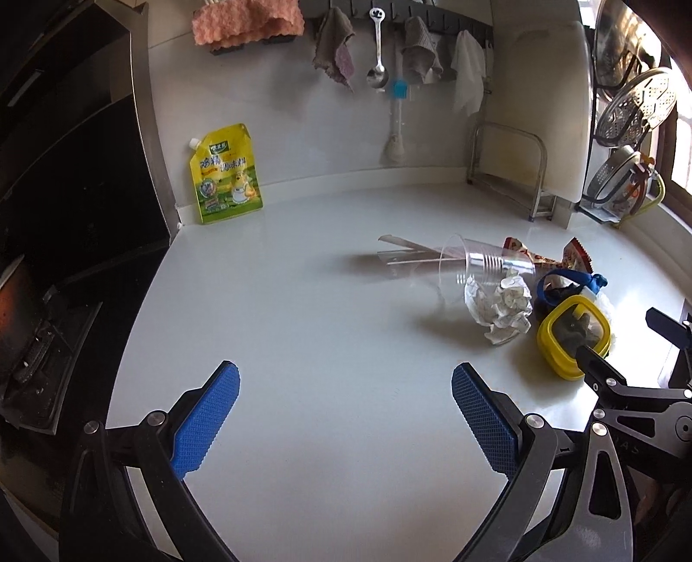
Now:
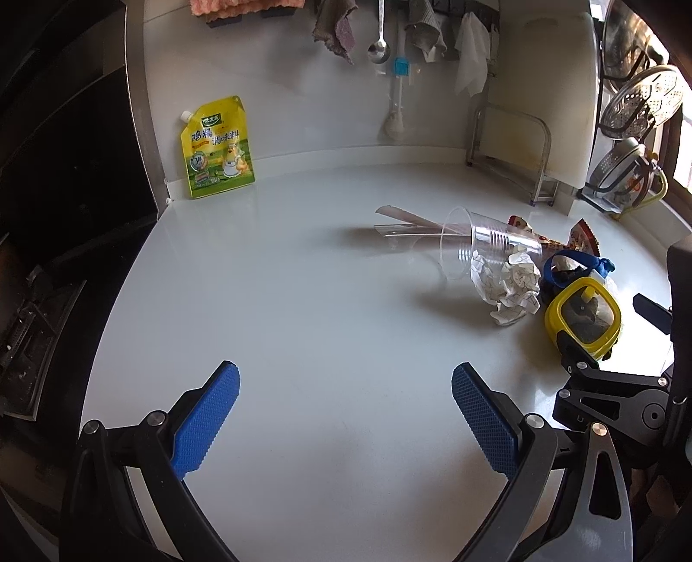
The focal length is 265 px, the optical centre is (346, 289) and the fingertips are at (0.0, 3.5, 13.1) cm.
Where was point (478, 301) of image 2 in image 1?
[472, 323]
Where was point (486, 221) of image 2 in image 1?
[480, 247]
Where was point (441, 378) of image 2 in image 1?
[438, 393]
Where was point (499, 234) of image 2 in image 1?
[493, 258]
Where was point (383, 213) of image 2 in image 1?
[385, 241]
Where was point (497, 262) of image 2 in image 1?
[492, 284]
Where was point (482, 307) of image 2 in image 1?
[476, 328]
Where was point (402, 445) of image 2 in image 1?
[402, 454]
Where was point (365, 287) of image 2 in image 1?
[368, 312]
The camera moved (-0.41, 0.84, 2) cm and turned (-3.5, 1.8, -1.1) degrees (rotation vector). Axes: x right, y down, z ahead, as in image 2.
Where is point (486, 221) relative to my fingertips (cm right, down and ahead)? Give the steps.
Same point in image 1: (480, 247)
Lens distortion: too large to triangulate
Depth by eye ~ 20.5 cm
Right of the camera ~ 12.4 cm
Down from the camera ~ -6.0 cm
From the fingertips = (right, down, depth) - fingertips = (12.4, -6.0, 20.5) - (0.0, 3.5, 13.1) = (12.4, -9.5, 7.4) cm
Between the fingers? no
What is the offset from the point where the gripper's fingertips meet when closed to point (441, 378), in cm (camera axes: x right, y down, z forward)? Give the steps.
Same point in image 1: (438, 393)
Lens distortion: significant, but it mostly cancels in the depth
Without the rotation = (438, 393) rotated by (3.5, -1.8, 1.1) degrees = (425, 375)
Parallax in x = 425 - 441 = -16 px
Pixels from centre = 425 - 346 = 79 px
Depth = (focal length * move right - pixels from centre * move ahead) / parallax = (265 * (-0.41) - 79 * 2) / (-16) = (-108.65 - 158) / (-16) = -266.65 / (-16) = 16.7 cm
Right of the camera ~ 6.6 cm
Down from the camera ~ 6.2 cm
From the fingertips = (right, down, depth) - fingertips = (6.6, 6.2, 16.7) - (0.0, 3.5, 13.1) = (6.6, 2.7, 3.6) cm
Between the fingers? no
